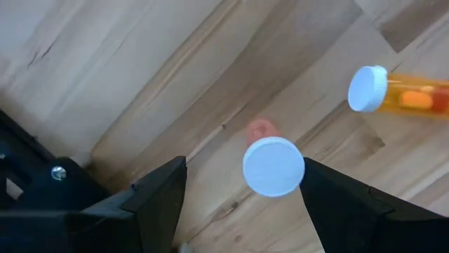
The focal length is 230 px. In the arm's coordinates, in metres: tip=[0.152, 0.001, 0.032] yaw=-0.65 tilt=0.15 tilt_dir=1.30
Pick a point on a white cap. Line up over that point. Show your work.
White cap: at (273, 166)
Where the gripper would land: (246, 168)
Offset right in the image ~ 0.010 m
Offset up in the image ~ 0.006 m
Image right, in the arm's axes = (cos(yaw), sin(yaw)) = (cos(-0.65), sin(-0.65)) = (0.796, -0.605)
Image up, in the arm's axes = (-sin(yaw), cos(yaw)) = (0.605, 0.796)
Move = offset right * image right + offset up * image up = 0.010 * (0.796, -0.605) + 0.006 * (0.605, 0.796) = (0.012, -0.001) m
Target = tip + move = (0.152, 0.001) + (0.012, -0.001) = (0.164, 0.000) m
Distance to move = sqrt(0.012**2 + (-0.001)**2) = 0.012 m
Lined up before moving (within 0.02 m)? 0.012 < 0.02, so yes
